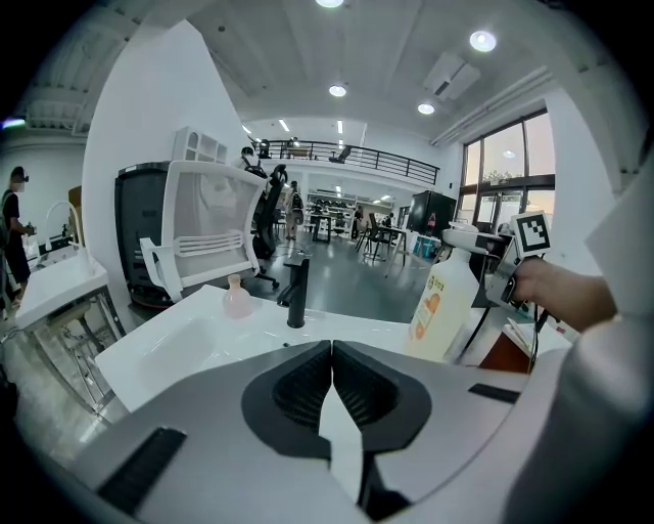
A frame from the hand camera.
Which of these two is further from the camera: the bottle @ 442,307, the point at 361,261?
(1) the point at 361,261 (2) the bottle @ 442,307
1
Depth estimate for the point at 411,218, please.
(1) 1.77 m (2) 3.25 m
1
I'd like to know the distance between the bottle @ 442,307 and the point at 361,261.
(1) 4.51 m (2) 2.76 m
2
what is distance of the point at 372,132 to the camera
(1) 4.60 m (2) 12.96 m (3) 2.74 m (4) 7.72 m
1
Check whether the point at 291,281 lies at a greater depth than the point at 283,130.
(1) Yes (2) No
2
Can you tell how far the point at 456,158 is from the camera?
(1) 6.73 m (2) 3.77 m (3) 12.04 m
2
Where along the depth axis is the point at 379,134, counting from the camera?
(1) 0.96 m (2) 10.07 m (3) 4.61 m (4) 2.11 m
3
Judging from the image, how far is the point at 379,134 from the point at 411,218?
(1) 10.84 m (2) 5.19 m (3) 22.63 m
2
